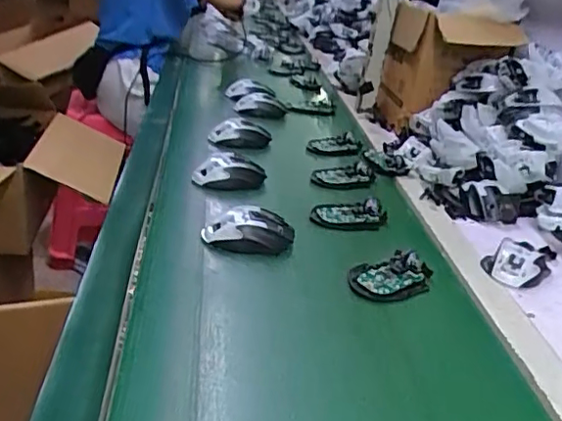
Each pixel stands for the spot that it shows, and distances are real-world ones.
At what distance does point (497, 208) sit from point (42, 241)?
1.504m

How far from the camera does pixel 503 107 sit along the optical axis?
3.481 feet

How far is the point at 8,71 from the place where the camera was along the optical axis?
2017 mm

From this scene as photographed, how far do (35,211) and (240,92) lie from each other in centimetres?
50.9

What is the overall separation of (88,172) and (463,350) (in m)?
0.940

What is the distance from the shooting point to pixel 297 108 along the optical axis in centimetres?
133.9

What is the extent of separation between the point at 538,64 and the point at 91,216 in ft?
4.463

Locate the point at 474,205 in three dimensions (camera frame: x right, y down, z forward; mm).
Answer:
(320, -9, 966)

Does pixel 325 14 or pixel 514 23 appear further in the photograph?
pixel 325 14

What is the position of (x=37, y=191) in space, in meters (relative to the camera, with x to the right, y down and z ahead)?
(-0.505, -0.040, 1.211)

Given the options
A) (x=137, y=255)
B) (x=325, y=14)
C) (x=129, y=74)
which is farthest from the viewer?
(x=325, y=14)

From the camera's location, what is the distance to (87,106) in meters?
1.781

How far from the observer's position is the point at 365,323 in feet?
2.107

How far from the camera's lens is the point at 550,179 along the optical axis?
1010mm

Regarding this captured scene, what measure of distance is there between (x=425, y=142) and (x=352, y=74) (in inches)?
17.97

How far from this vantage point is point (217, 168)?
2.944 feet

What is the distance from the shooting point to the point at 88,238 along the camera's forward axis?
1.872 metres

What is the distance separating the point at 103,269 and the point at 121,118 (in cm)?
109.8

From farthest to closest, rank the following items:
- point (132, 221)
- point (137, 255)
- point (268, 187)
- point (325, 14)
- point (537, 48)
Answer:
point (325, 14) → point (537, 48) → point (268, 187) → point (132, 221) → point (137, 255)

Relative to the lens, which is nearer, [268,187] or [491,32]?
[268,187]

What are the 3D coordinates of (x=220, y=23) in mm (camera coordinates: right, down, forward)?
(-193, -599, 1871)

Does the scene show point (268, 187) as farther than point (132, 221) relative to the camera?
Yes

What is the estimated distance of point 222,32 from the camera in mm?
1864
